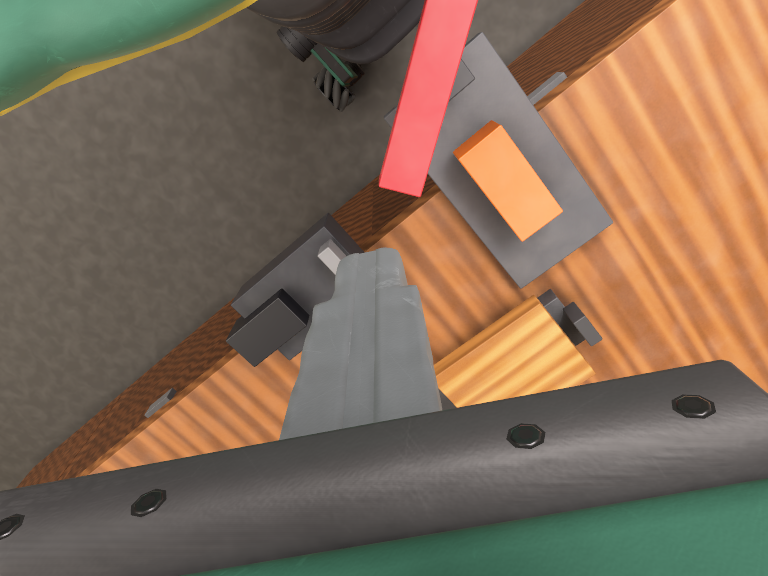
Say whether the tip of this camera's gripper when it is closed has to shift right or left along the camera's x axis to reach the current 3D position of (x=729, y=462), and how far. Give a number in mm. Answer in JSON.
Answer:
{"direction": "right", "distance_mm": 40}

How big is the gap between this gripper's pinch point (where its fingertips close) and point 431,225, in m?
0.60

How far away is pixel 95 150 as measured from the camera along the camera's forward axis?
158.3cm

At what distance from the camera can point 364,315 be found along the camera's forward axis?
135mm

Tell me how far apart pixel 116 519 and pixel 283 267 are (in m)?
0.67

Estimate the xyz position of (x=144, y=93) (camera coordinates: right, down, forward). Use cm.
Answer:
(-68.8, -55.9, 152.2)

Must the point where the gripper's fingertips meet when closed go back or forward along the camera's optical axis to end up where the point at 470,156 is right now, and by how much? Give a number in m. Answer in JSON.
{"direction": "forward", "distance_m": 0.460}

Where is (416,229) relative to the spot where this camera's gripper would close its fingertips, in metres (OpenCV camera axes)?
(0.051, -0.084, 0.592)

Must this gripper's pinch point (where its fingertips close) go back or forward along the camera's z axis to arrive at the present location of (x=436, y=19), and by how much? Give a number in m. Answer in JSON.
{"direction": "forward", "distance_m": 0.314}

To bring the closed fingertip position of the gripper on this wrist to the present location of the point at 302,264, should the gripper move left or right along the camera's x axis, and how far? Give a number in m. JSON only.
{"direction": "left", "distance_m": 0.108}

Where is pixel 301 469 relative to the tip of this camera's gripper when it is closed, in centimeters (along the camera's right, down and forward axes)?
(-0.8, 2.6, -11.6)

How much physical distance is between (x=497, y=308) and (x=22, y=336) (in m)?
1.75

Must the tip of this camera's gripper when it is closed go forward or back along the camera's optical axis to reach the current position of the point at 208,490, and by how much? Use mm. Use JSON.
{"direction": "back", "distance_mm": 115}

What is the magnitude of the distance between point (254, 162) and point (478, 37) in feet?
3.54

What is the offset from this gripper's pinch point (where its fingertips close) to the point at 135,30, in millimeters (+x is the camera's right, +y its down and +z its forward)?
(-102, -107, 38)

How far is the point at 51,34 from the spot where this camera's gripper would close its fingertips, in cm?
17.3

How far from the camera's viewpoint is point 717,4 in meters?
0.67

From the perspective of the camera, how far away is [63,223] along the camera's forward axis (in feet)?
5.48

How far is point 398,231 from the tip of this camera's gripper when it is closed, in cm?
59.9

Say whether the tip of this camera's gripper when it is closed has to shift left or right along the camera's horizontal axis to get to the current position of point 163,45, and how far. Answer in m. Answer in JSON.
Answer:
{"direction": "left", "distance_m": 0.102}
